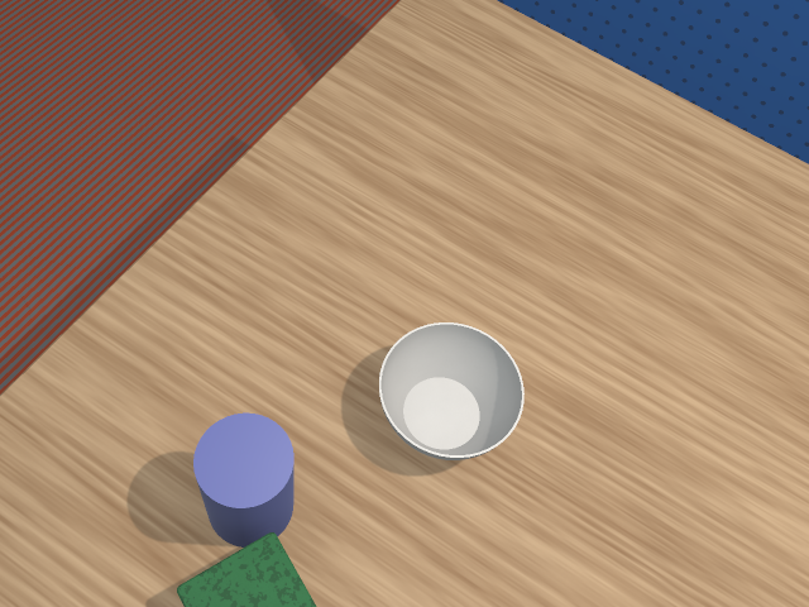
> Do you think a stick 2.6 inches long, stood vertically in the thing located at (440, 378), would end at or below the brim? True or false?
false
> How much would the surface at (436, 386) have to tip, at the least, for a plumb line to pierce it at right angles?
0°
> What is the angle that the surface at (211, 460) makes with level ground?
0°
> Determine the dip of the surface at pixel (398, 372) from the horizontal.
63°
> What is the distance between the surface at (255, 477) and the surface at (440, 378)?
6.5 inches
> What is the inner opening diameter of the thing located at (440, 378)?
3.4 inches
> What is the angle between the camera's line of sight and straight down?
30°
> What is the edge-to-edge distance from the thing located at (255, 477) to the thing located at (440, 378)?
2.5 inches
